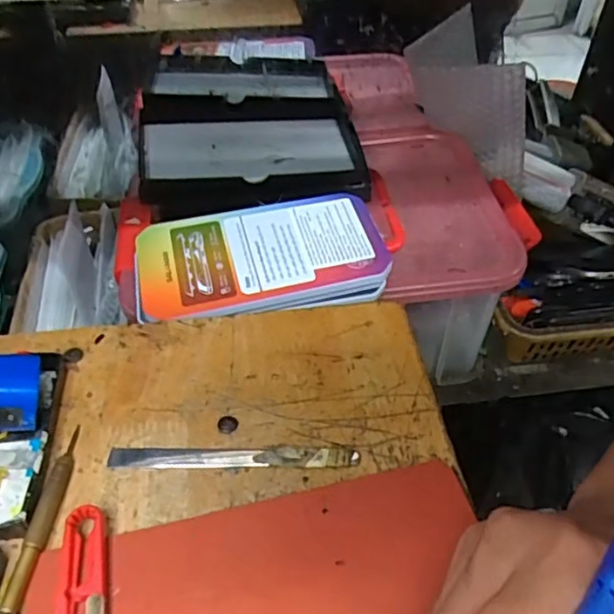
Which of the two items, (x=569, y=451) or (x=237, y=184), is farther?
(x=569, y=451)

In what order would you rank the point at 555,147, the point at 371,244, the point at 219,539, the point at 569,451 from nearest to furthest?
the point at 219,539
the point at 371,244
the point at 555,147
the point at 569,451

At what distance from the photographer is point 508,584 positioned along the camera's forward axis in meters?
0.19

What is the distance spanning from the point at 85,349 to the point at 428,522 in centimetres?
22.1

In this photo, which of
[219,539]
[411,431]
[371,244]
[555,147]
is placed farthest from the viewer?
[555,147]

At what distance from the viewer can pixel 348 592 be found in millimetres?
262

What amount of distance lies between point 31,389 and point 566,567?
0.25 metres

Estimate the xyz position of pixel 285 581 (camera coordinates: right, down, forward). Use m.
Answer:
(-0.009, 0.121, 0.266)

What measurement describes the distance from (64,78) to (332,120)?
328 mm

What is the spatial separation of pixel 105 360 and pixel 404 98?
0.40 m

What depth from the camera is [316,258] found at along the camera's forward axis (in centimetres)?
43.1

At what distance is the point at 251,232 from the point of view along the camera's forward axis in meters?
0.45

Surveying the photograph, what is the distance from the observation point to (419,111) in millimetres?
570

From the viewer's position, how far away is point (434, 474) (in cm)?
30.1

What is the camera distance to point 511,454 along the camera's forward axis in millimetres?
828

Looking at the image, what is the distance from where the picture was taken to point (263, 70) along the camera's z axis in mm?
598

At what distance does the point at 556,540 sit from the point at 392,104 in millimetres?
491

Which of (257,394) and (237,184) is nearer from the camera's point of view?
(257,394)

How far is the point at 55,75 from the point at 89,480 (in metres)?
0.52

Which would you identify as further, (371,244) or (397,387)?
(371,244)

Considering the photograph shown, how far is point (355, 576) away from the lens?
0.27 metres

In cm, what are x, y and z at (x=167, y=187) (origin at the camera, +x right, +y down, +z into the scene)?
(-10.6, -9.0, 45.6)

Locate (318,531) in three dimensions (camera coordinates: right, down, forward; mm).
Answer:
(6, 105, 281)
